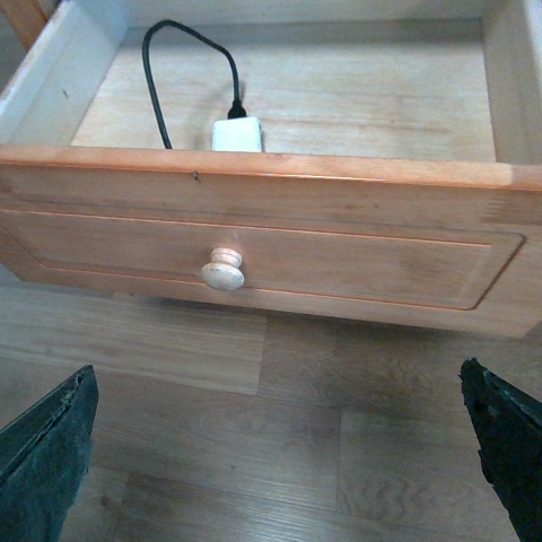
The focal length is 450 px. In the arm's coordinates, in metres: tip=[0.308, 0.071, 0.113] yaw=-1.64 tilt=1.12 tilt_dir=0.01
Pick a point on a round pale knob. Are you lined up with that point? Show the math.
Round pale knob: pixel (224, 271)
Spot straight below the gripper: (311, 531)
Error right in the image ≈ -0.032 m
Error up in the image ≈ 0.103 m
Image right, in the arm's axes = (cos(yaw), sin(yaw)) = (cos(-1.64), sin(-1.64)) = (-0.069, -0.998)
Image up, in the arm's axes = (-sin(yaw), cos(yaw)) = (0.998, -0.069)
Move = error right × image right + error up × image up = -0.032 × (-0.069, -0.998) + 0.103 × (0.998, -0.069) = (0.105, 0.025) m
Goal = tip + move = (0.308, 0.071) + (0.105, 0.025) = (0.413, 0.096) m
Distance to move = √(0.105² + 0.025²) = 0.108 m
Lined up (within 0.02 m)? 0.108 ≥ 0.02, so no
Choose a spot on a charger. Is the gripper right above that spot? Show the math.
Charger: pixel (238, 134)
Spot straight below the gripper: (311, 531)
Error right in the image ≈ -0.028 m
Error up in the image ≈ 0.239 m
Image right, in the arm's axes = (cos(yaw), sin(yaw)) = (cos(-1.64), sin(-1.64)) = (-0.069, -0.998)
Image up, in the arm's axes = (-sin(yaw), cos(yaw)) = (0.998, -0.069)
Move = error right × image right + error up × image up = -0.028 × (-0.069, -0.998) + 0.239 × (0.998, -0.069) = (0.240, 0.011) m
Goal = tip + move = (0.308, 0.071) + (0.240, 0.011) = (0.548, 0.082) m
Distance to move = √(0.240² + 0.011²) = 0.240 m
Lined up (within 0.02 m)? 0.240 ≥ 0.02, so no
